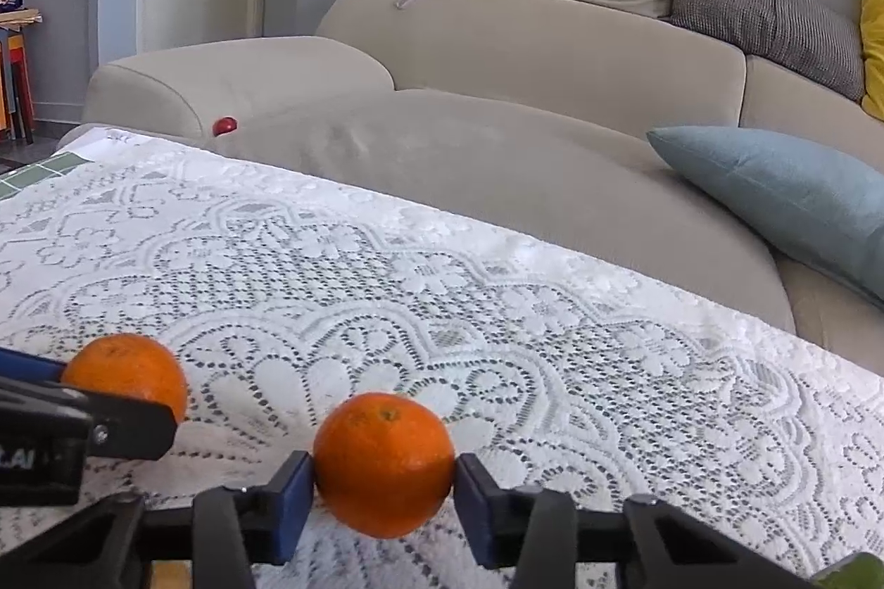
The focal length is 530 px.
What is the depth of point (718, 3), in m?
0.78
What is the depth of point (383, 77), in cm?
105.7
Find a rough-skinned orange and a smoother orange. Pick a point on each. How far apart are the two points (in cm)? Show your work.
Rough-skinned orange: pixel (127, 374), depth ≈ 15.7 cm
Smoother orange: pixel (383, 464), depth ≈ 13.4 cm
Difference in the image plane ≈ 8.6 cm
Depth difference = 15.7 - 13.4 = 2.3 cm
Distance = sqrt(difference in the image plane^2 + depth difference^2) = sqrt(8.6^2 + 2.3^2) = 8.9 cm
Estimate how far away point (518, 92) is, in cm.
99.4
